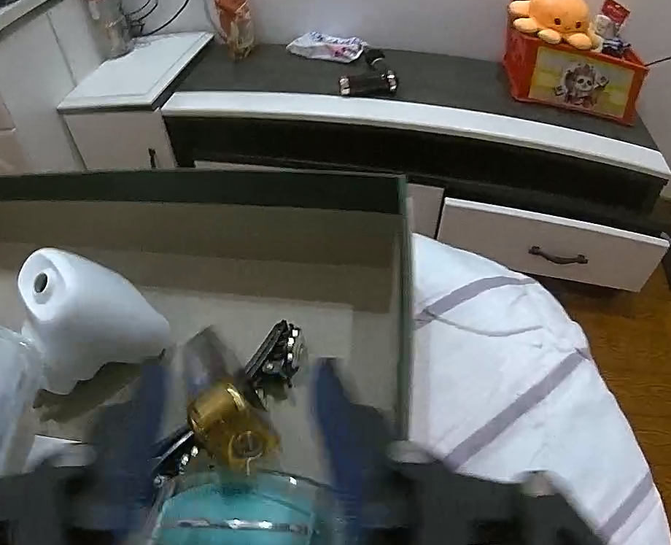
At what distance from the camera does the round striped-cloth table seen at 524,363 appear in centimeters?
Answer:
Approximately 18.5 centimeters
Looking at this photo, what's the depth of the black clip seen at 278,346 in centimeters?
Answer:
Approximately 18.1 centimeters
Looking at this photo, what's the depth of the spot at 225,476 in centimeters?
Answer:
Approximately 11.0 centimeters
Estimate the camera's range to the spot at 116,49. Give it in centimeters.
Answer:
Approximately 105.3 centimeters
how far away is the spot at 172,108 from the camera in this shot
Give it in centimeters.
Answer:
Approximately 92.0 centimeters
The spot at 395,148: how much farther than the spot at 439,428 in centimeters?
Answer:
Approximately 74.7 centimeters
